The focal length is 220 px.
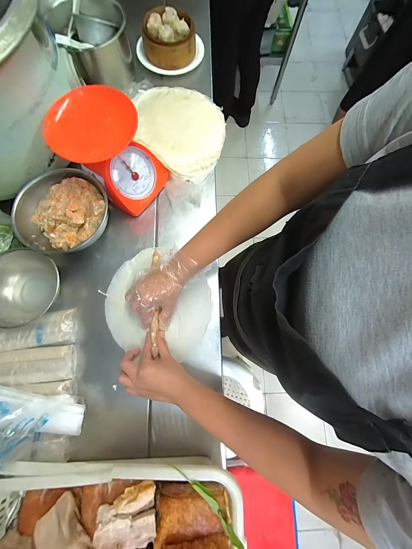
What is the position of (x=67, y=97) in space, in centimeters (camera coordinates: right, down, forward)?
(-26.4, -33.6, 41.7)

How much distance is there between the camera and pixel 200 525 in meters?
0.30

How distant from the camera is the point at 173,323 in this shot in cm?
46.7

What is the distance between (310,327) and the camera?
0.692 feet

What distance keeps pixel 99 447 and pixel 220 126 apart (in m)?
0.77

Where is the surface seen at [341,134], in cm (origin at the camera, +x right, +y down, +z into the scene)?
(13.9, -14.4, 22.5)

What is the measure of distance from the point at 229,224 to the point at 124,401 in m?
0.43

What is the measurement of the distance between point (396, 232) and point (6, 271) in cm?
60.0

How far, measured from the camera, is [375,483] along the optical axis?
204 millimetres

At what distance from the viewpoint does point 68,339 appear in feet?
1.45

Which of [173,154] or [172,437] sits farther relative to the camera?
[173,154]

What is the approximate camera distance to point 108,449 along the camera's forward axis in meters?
0.41

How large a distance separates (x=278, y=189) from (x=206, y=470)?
411 millimetres

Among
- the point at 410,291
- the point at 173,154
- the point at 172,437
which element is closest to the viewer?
the point at 410,291

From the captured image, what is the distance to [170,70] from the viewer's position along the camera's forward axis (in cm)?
62.7

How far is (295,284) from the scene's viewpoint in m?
0.26

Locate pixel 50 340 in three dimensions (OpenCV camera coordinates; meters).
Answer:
(-0.311, 0.133, 0.438)

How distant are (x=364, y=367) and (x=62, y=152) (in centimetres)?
52.4

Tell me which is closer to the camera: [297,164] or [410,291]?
[410,291]

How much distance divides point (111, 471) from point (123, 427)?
141 millimetres

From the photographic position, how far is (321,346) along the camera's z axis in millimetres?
195

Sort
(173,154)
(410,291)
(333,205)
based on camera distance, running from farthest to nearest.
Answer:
(173,154) > (333,205) > (410,291)

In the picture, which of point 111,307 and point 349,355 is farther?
point 111,307
